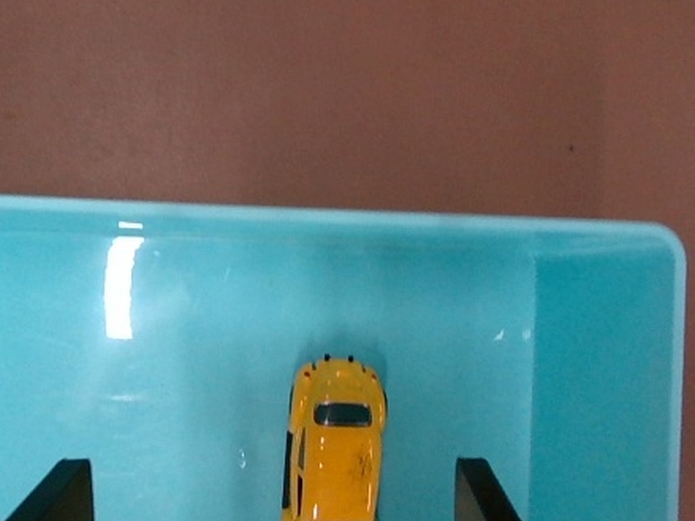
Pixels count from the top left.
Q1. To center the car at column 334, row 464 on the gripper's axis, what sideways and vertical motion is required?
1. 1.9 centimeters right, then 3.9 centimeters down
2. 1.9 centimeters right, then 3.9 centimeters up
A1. 1. 1.9 centimeters right, then 3.9 centimeters down

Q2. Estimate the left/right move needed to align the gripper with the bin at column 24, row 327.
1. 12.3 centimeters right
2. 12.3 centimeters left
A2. 2. 12.3 centimeters left

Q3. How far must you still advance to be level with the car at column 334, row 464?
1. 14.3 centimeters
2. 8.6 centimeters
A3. 2. 8.6 centimeters

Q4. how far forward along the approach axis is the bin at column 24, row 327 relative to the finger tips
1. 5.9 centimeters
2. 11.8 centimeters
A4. 2. 11.8 centimeters

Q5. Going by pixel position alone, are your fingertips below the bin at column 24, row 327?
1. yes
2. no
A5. 1. yes

